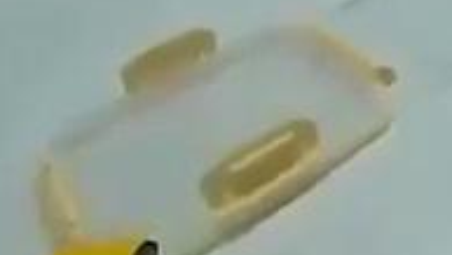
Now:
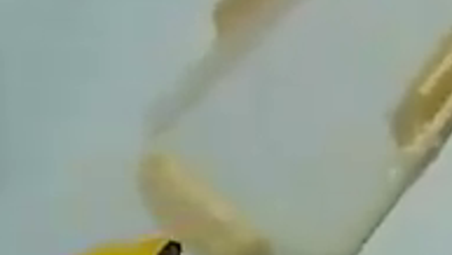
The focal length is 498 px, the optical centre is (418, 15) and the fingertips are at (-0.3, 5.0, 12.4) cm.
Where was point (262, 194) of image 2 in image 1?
[111, 215]
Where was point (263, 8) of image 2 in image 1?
[168, 78]
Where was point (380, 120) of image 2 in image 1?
[196, 183]
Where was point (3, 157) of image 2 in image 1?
out of view
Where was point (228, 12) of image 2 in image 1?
[134, 75]
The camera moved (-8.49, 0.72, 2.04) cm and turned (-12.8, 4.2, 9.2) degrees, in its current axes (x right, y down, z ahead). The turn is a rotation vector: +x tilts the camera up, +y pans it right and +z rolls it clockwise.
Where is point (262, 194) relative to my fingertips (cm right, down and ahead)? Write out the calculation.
In image 1: (111, 215)
Lens distortion: too large to triangulate
Estimated depth: about 17.5 cm
Right of the camera: about -6.0 cm
Down from the camera: about 6.9 cm
From the fingertips = (right, down, depth) - fingertips = (-6.0, 6.9, 17.5) - (-0.3, 5.0, 12.4) = (-5.7, 1.9, 5.1) cm
Is that point where the fingertips would close? no
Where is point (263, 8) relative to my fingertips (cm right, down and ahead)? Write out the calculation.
In image 1: (168, 78)
Lens distortion: too large to triangulate
Estimated depth: about 22.9 cm
Right of the camera: about -7.4 cm
Down from the camera: about -0.3 cm
From the fingertips = (right, down, depth) - fingertips = (-7.4, -0.3, 22.9) - (-0.3, 5.0, 12.4) = (-7.1, -5.3, 10.5) cm
Is that point where the fingertips would close? no
